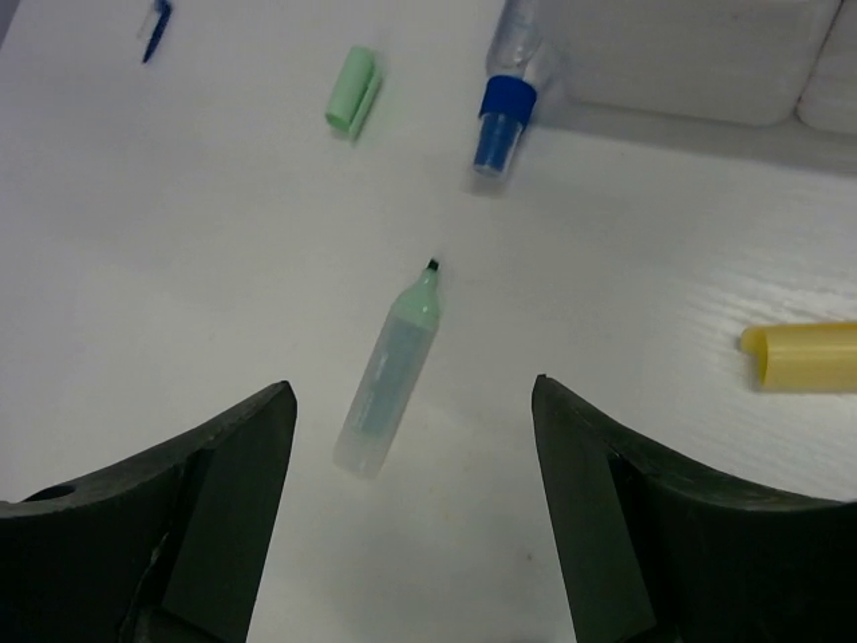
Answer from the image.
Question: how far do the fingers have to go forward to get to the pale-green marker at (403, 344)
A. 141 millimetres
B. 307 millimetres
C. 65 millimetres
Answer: C

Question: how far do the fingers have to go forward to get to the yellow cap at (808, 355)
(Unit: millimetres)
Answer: 19 millimetres.

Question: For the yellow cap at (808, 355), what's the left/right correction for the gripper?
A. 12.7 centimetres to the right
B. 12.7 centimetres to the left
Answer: A

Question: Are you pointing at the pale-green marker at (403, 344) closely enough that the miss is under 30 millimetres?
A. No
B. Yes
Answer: A

